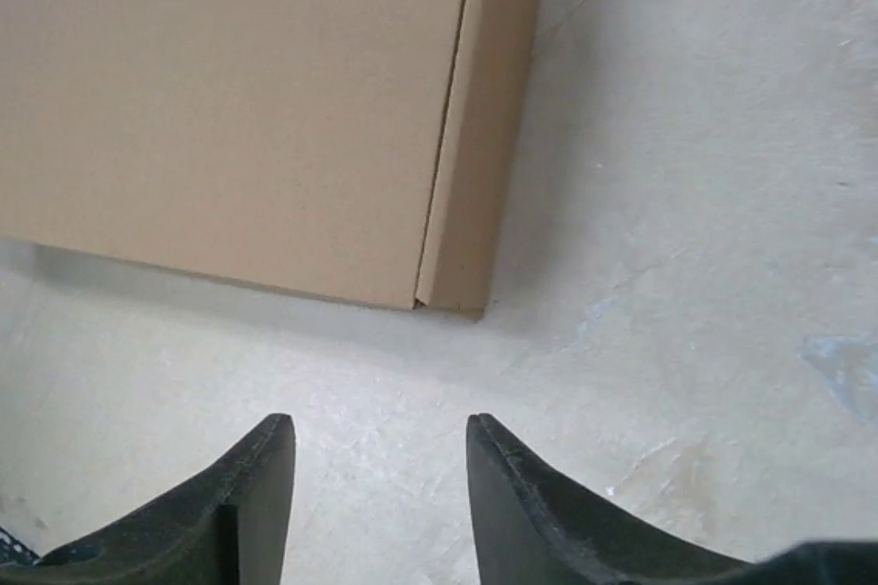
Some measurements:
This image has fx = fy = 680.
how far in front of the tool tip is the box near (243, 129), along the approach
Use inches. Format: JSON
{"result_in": 4.8}
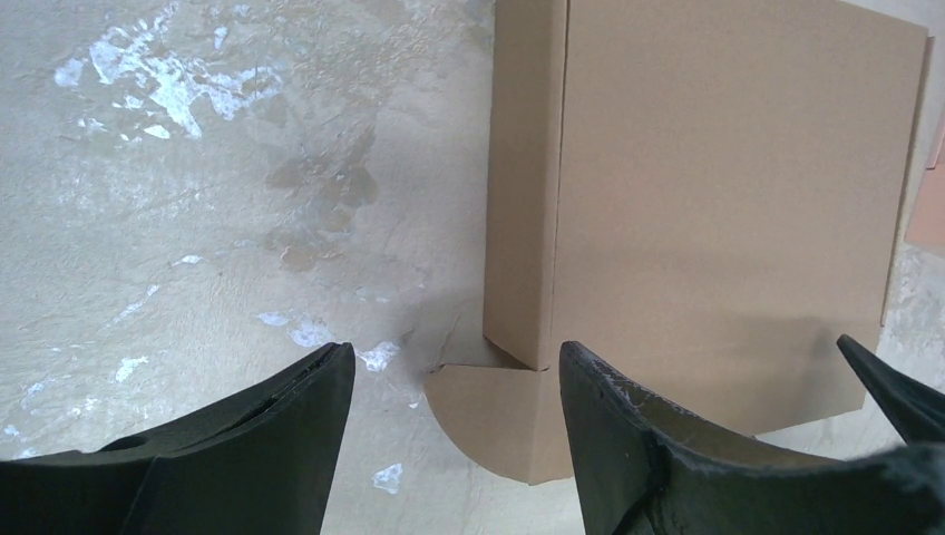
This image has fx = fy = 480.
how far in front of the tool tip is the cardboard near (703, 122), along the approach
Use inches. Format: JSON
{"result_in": 4.8}
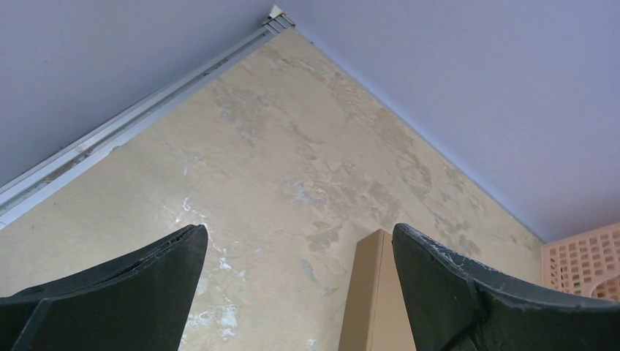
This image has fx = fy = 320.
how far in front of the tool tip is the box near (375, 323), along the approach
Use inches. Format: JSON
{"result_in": 1.6}
